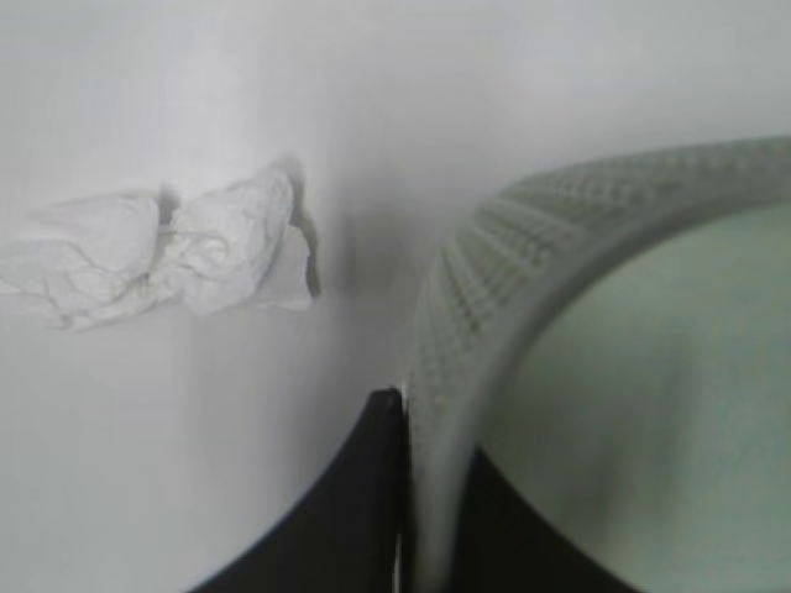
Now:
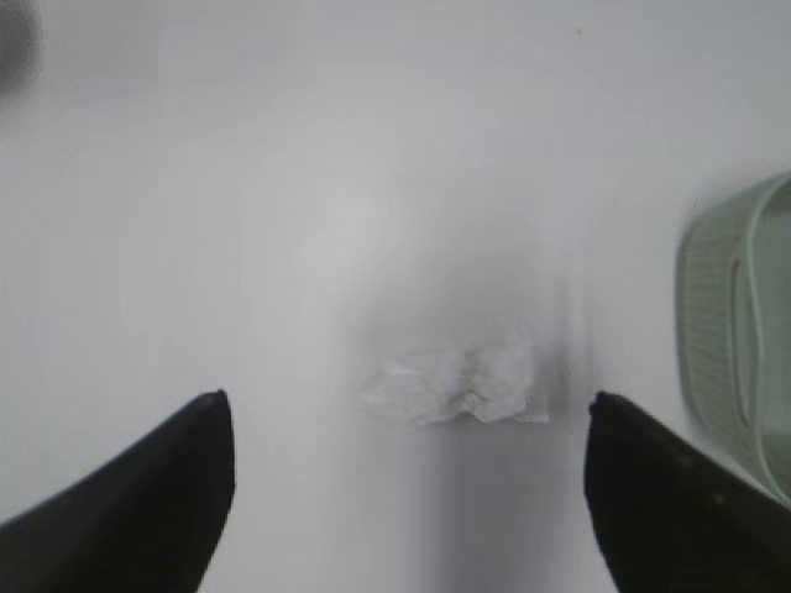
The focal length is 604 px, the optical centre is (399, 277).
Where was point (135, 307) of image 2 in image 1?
out of view
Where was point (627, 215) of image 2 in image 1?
out of view
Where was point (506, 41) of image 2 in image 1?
out of view
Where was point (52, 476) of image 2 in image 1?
out of view
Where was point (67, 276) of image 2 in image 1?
out of view
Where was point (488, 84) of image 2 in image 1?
out of view
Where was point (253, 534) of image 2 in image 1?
out of view
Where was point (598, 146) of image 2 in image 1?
out of view
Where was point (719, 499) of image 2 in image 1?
on the gripper
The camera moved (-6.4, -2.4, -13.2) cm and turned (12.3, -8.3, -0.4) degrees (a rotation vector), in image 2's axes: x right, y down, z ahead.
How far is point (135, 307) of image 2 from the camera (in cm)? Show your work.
Same point in image 1: out of view, so can't triangulate
Depth ~ 34.2 cm
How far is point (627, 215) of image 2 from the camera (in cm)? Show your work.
Same point in image 1: out of view, so can't triangulate
Depth ~ 33.8 cm
